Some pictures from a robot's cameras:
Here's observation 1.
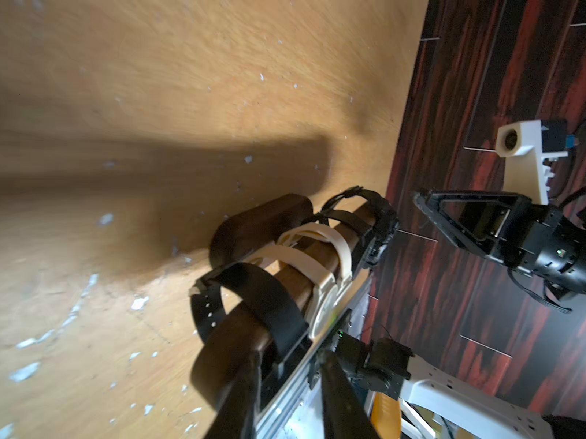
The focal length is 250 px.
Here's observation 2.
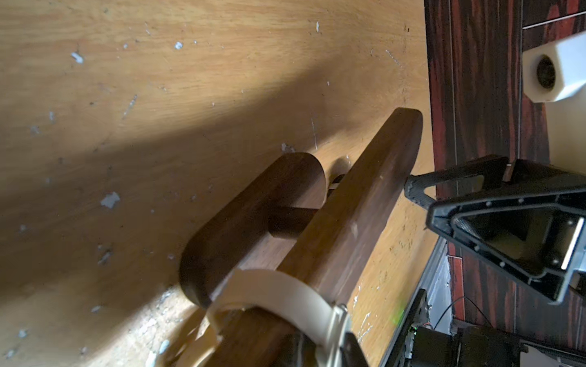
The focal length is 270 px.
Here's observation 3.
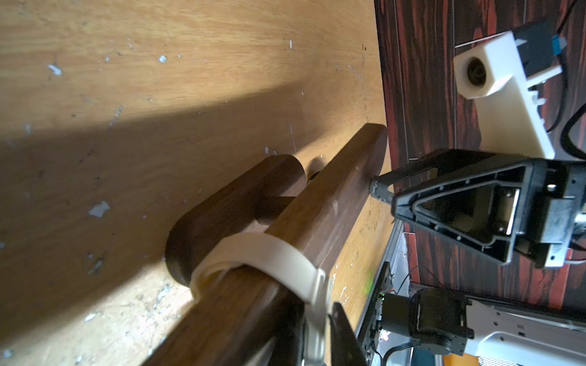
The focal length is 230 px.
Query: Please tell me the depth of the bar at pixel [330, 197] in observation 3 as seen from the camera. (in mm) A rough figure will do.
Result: approx. 118 millimetres
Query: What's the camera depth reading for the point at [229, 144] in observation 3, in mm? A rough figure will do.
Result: approx. 172 millimetres
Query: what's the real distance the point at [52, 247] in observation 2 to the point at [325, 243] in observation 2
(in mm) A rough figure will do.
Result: approx. 111 millimetres
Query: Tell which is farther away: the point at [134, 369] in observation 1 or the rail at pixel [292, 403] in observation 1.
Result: the rail at pixel [292, 403] in observation 1
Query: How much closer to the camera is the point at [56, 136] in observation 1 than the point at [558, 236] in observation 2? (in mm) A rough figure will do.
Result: 41 millimetres
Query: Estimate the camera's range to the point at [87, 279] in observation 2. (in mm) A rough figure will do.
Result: approx. 127 millimetres
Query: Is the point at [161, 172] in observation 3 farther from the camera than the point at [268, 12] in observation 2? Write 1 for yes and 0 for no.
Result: 0
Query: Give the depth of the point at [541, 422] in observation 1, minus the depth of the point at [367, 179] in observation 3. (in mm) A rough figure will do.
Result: 217 millimetres
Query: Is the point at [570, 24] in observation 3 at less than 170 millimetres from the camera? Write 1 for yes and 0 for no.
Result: 0
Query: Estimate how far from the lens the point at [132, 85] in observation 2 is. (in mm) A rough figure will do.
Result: approx. 139 millimetres
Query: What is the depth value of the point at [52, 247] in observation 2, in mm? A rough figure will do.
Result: approx. 119 millimetres
